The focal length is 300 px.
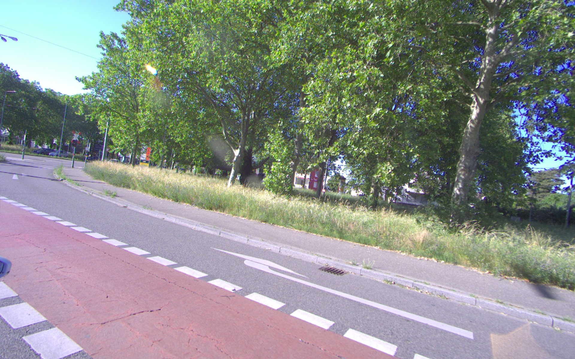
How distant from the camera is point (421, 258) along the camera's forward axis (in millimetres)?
7628

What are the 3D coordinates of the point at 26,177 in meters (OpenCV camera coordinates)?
(-15.63, -0.60, 17.62)

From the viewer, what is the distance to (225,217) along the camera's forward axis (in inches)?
423

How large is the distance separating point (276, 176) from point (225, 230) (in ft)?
30.6

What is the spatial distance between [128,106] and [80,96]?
4101 millimetres

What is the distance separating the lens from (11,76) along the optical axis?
208 feet

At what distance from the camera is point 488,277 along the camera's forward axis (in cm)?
646

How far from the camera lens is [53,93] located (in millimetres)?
74796

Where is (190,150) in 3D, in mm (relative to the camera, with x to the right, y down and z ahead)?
(-12633, -4649, 37885)

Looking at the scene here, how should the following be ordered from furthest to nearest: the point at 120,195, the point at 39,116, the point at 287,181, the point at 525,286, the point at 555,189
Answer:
the point at 39,116 > the point at 555,189 > the point at 287,181 > the point at 120,195 > the point at 525,286

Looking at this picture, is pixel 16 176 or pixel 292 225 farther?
pixel 16 176

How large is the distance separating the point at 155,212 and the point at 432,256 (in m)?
8.75

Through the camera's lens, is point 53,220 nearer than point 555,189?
Yes

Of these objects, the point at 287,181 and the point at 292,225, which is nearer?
the point at 292,225

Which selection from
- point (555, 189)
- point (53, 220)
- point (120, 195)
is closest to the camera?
point (53, 220)

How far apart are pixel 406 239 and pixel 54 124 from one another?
307 feet

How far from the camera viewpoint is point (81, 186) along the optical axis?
15.4m

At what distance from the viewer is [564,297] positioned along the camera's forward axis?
5674 mm

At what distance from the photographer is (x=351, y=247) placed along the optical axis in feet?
26.1

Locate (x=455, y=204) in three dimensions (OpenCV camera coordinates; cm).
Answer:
(588, 58, 1040)

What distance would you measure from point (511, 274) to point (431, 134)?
4450mm

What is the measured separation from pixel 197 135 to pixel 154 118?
851 cm

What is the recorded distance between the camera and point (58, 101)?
245 ft
